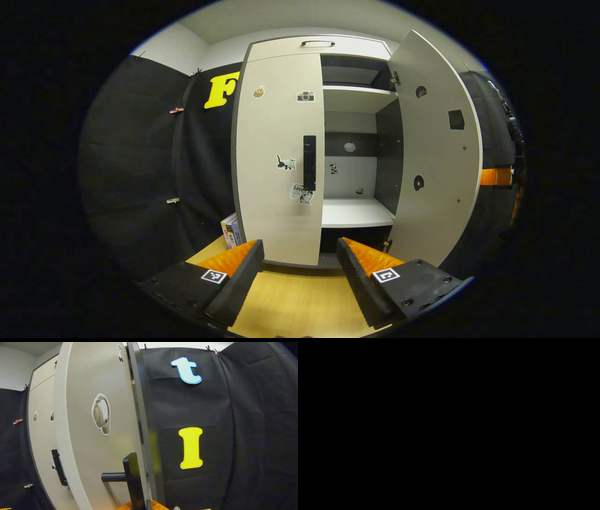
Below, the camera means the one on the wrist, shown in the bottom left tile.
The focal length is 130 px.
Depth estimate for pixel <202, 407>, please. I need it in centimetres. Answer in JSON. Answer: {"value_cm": 70.1}
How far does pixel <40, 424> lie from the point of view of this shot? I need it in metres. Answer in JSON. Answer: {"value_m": 0.208}
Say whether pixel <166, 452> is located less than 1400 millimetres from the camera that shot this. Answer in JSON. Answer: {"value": true}
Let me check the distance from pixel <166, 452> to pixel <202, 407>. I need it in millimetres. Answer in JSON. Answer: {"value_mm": 369}
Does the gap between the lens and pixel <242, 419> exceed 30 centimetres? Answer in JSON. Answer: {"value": true}
